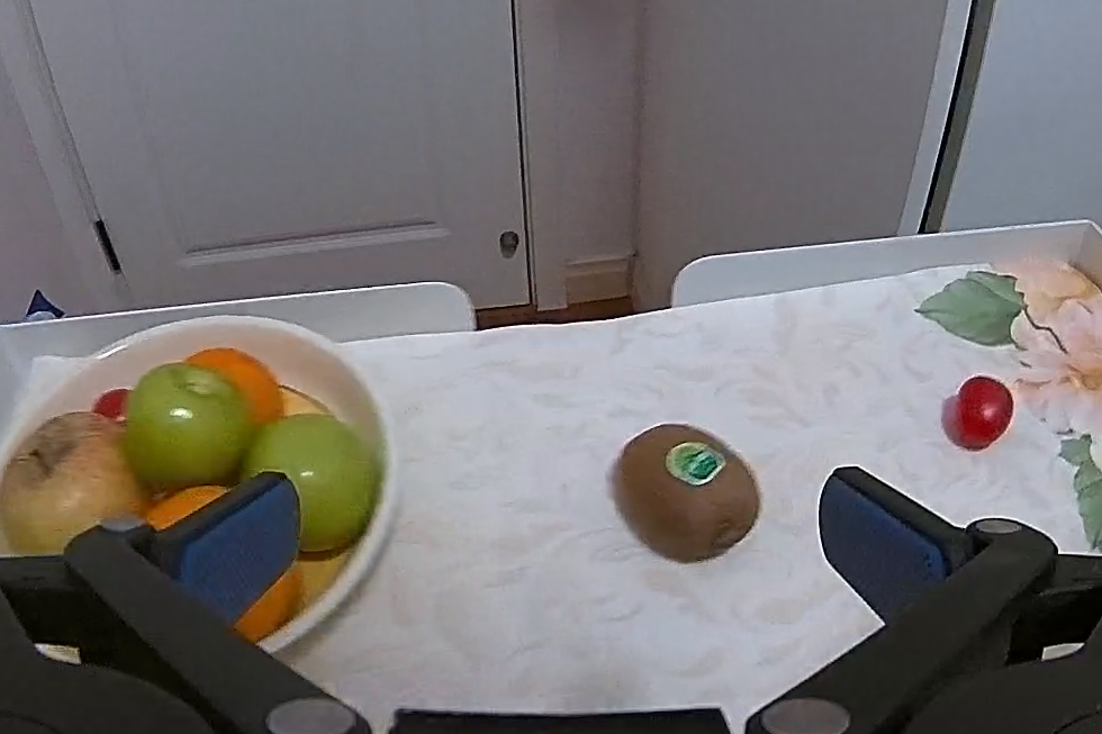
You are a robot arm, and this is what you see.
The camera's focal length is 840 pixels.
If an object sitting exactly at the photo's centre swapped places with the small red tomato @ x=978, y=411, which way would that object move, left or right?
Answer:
right
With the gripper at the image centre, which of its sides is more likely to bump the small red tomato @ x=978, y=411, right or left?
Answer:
right
